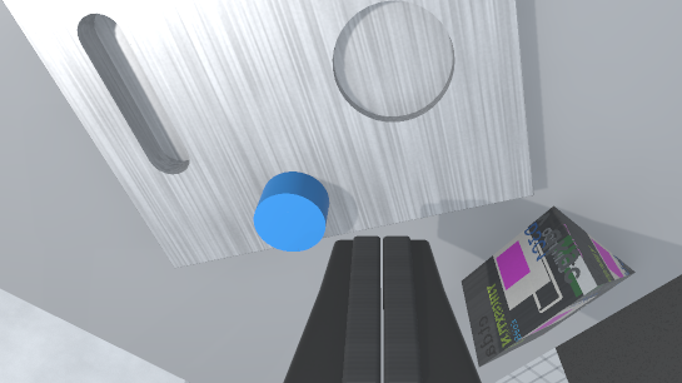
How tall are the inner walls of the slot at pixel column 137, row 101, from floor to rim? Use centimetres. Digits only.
0.9
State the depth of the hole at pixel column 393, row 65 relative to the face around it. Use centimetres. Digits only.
0.4
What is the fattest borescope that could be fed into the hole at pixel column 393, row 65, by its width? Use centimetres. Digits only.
3.3
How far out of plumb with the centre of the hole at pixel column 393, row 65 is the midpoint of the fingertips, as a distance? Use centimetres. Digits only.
4.2
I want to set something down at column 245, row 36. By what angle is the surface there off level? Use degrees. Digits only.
0
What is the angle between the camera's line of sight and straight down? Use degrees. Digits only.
32
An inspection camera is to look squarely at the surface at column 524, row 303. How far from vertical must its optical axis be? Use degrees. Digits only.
90
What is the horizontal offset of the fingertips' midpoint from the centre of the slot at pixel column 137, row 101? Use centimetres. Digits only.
7.6
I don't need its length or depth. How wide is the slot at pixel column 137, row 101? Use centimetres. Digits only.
1.3
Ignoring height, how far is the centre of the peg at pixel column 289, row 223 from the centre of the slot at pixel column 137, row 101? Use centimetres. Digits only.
5.3
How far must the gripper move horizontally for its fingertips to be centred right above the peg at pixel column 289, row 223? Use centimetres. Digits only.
2.7
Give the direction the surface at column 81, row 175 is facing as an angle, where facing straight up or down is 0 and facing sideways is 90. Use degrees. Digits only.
0
